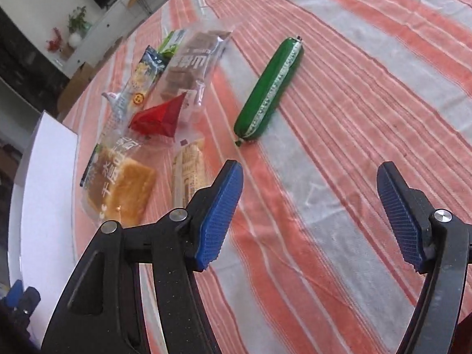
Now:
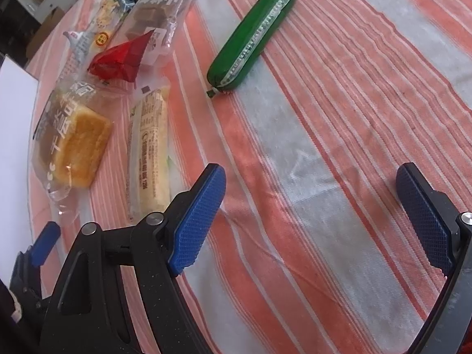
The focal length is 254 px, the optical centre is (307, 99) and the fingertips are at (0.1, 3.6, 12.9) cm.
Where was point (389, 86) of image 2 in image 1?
[383, 122]
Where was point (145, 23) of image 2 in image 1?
[177, 84]
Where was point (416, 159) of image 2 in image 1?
[408, 180]
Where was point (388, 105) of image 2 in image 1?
[382, 138]
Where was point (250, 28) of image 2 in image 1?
[265, 85]
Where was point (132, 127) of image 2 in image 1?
[174, 174]
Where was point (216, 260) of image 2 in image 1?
[248, 275]
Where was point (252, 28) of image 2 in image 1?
[267, 86]
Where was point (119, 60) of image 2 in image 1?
[159, 119]
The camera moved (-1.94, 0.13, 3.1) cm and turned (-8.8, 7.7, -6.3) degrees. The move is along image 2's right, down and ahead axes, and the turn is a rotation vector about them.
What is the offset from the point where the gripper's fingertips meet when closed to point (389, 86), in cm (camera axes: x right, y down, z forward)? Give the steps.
In image 1: (383, 122)
Lens distortion: small
Without the rotation = (383, 122) rotated by (8.8, -7.7, 6.3) degrees = (346, 89)
Parallax in x = 346 - 389 = -43 px
Pixels from centre = 346 - 307 = 39 px
Depth = (focal length * move right - pixels from centre * move ahead) / parallax = (254 * (-1.94) - 39 * 3.1) / (-43) = (-492.76 - 120.9) / (-43) = -613.66 / (-43) = 14.3 cm
Right of the camera ≈ 4.8 cm
Down from the camera ≈ -0.8 cm
From the fingertips = (right, down, depth) - fingertips = (4.8, -0.8, 14.3) - (0.1, 3.6, 12.9) = (4.7, -4.4, 1.4) cm
Is that point where the fingertips would close? no
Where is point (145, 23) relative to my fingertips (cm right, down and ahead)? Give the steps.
In image 1: (177, 84)
Lens distortion: too large to triangulate
Estimated depth ≈ 19.6 cm
Right of the camera ≈ -15.3 cm
Down from the camera ≈ -7.2 cm
From the fingertips = (right, down, depth) - fingertips = (-15.3, -7.2, 19.6) - (0.1, 3.6, 12.9) = (-15.4, -10.8, 6.7) cm
Is that point where the fingertips would close? no
